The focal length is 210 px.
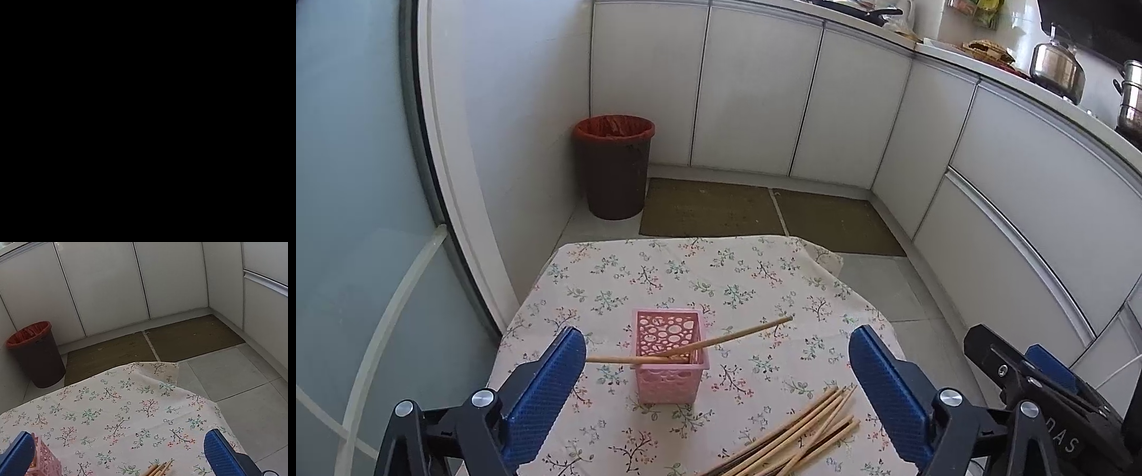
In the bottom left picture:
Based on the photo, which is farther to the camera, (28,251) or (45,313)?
(45,313)

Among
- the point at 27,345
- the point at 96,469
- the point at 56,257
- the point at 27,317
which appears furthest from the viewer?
the point at 27,317

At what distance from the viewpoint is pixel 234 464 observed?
7.8cm

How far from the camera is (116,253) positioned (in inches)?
40.61

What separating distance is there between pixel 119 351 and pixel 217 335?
1.887 feet

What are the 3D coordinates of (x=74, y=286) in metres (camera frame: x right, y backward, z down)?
(-0.377, -1.076, -0.405)

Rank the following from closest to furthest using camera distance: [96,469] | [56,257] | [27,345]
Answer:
[96,469] < [27,345] < [56,257]

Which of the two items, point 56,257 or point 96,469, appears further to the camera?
point 56,257

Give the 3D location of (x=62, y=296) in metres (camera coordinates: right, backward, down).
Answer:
(-0.448, -1.091, -0.357)

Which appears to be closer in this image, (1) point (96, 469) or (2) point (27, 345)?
(1) point (96, 469)

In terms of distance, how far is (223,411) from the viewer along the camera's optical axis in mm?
747

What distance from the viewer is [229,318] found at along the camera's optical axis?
1.131 metres

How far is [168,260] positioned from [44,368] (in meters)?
0.902

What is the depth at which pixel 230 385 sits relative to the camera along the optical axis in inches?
33.22

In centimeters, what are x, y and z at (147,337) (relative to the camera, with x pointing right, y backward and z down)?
(2.3, -128.4, -13.3)

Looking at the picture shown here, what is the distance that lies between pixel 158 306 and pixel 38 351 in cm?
74.1

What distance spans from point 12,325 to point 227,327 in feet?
4.254

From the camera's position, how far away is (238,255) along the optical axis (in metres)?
0.818

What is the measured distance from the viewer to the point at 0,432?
1.561 ft

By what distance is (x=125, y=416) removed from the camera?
47.1cm

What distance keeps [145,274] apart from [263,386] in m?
0.836

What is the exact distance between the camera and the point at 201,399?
0.476 meters

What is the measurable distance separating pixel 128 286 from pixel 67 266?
1.179 feet
